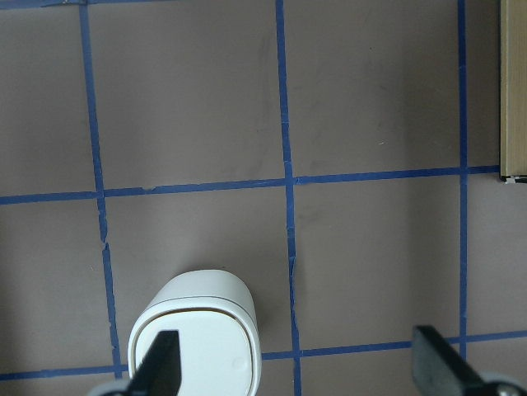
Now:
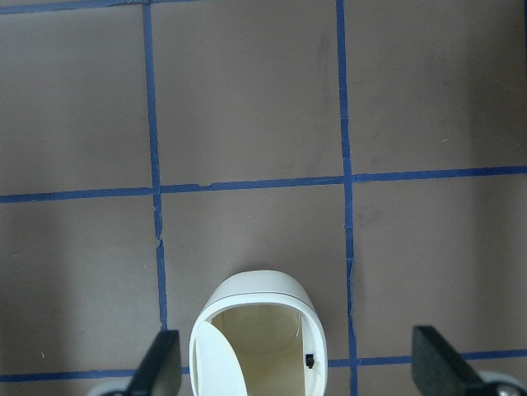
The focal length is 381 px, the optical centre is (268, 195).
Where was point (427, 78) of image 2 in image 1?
[365, 83]
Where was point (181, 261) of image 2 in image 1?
[127, 263]
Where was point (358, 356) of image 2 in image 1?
[301, 348]
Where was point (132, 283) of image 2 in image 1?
[80, 285]
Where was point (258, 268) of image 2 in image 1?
[204, 268]
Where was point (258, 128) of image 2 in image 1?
[200, 132]
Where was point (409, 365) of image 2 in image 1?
[348, 354]
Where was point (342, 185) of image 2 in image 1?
[283, 187]
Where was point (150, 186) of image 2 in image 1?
[93, 190]
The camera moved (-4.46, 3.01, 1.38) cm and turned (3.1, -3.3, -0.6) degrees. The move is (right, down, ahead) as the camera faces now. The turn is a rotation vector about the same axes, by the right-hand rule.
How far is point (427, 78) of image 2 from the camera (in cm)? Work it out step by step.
Match in image 1: (365, 83)
Lens distortion: small
Without the rotation = (365, 83) rotated by (-3.1, 3.3, 0.6) degrees = (388, 105)
Parallax in x = 388 - 427 = -39 px
Pixels from centre = 388 - 268 = 120 px
Depth = (focal length · move right - pixels from centre · move ahead) / parallax = (381 · (-4.46) - 120 · 1.38) / (-39) = (-1699.26 - 165.6) / (-39) = -1864.86 / (-39) = 47.8 cm
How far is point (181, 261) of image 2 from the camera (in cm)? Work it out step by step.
Match in image 1: (127, 263)
Lens distortion: small
Without the rotation = (127, 263) rotated by (-3.1, 3.3, 0.6) degrees = (149, 282)
Parallax in x = 149 - 181 = -32 px
Pixels from centre = 149 - 268 = -119 px
Depth = (focal length · move right - pixels from centre · move ahead) / parallax = (381 · (-4.46) - (-119) · 1.38) / (-32) = (-1699.26 - (-164.22)) / (-32) = -1535.04 / (-32) = 48.0 cm
